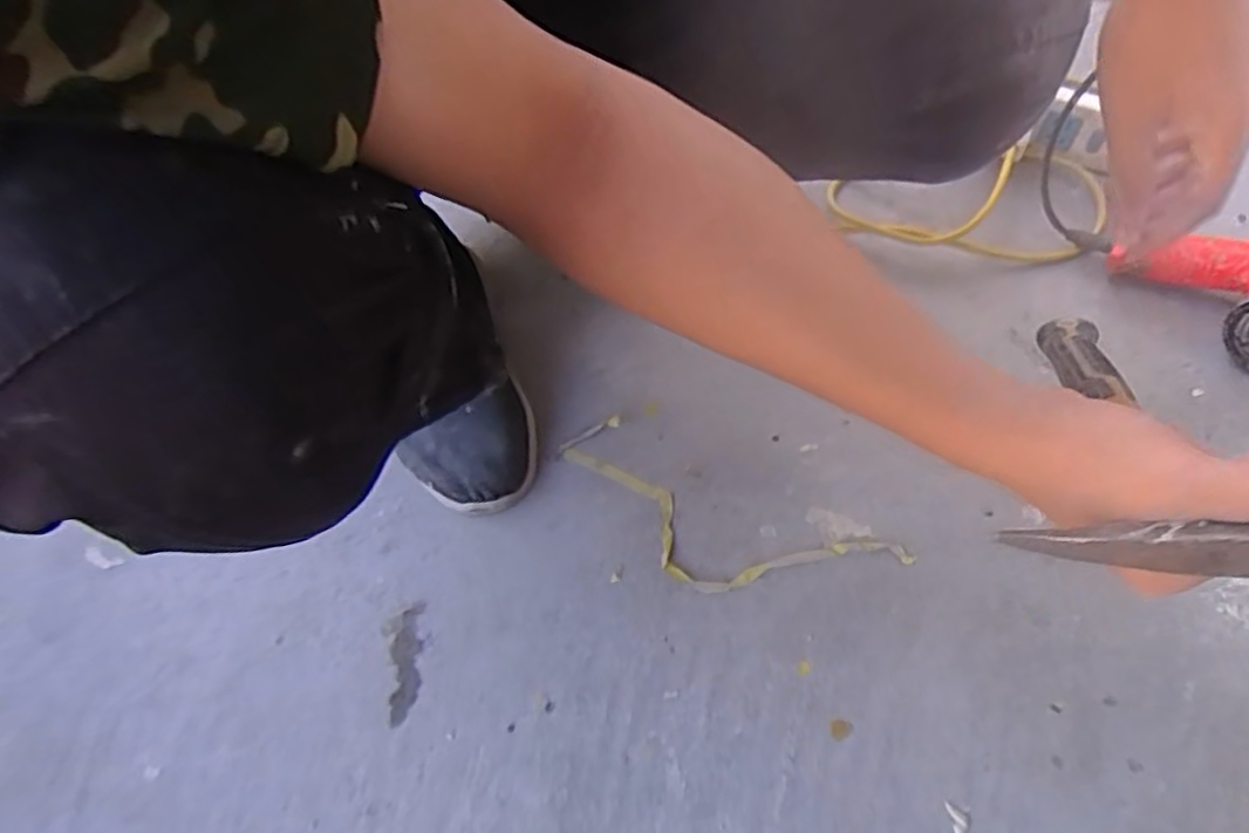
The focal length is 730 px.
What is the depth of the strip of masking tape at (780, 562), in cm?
56.1
